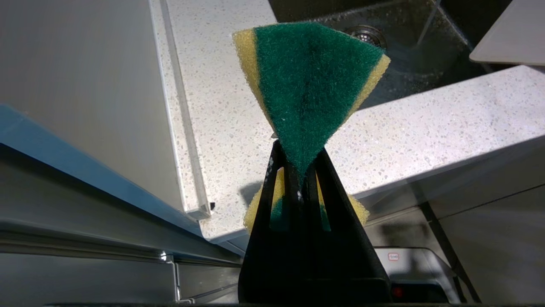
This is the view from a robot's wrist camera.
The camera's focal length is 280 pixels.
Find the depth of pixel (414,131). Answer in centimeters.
34.1
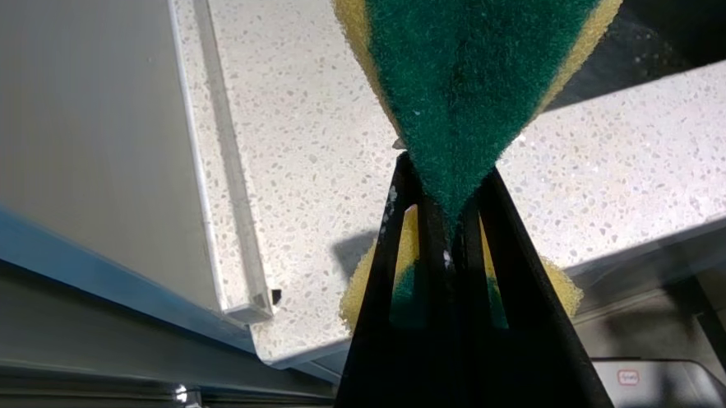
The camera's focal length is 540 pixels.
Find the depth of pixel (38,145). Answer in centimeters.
15.0
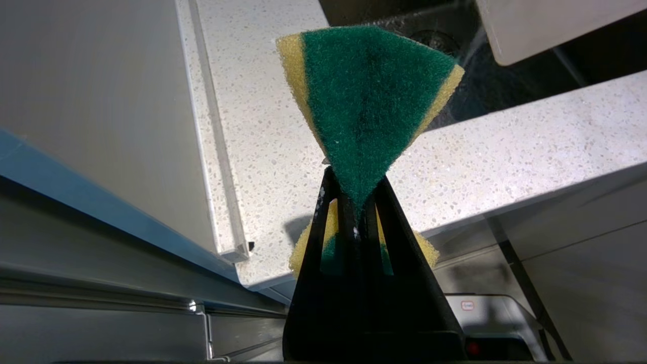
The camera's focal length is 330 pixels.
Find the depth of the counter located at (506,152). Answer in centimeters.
34.2
